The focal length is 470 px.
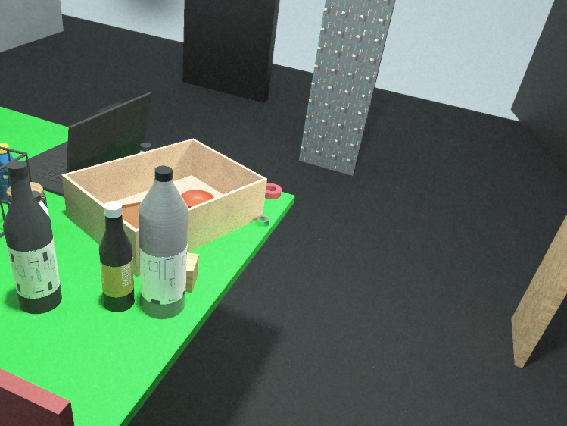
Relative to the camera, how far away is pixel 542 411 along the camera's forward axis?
6.190 feet

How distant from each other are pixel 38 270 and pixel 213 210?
15.91 inches

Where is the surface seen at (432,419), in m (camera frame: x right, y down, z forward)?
(0.560, 0.775, 1.784)

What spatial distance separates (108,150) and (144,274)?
0.579 metres

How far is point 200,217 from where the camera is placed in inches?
43.66

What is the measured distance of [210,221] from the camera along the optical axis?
114.4 cm

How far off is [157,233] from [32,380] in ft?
1.038

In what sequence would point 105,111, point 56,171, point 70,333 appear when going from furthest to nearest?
point 56,171 > point 105,111 > point 70,333

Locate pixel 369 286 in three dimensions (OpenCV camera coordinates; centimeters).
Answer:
(43.2, 37.3, 239.9)

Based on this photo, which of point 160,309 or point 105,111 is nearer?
point 160,309

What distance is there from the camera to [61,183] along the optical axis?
50.88 inches

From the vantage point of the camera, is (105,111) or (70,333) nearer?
(70,333)

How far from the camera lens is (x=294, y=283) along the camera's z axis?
92.16 inches

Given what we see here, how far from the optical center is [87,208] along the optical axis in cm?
109.0

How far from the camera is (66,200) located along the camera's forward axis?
1157 mm

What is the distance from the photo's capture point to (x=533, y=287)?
84.65 inches

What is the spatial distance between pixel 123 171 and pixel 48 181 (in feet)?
0.737

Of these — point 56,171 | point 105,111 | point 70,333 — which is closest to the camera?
point 70,333

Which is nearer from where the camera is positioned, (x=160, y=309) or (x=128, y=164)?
(x=160, y=309)

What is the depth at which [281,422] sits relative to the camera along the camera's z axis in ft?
5.535

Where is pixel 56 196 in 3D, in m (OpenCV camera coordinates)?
(-0.604, -0.043, 1.259)

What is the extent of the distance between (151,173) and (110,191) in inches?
5.06

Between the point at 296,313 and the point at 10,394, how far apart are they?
5.436ft
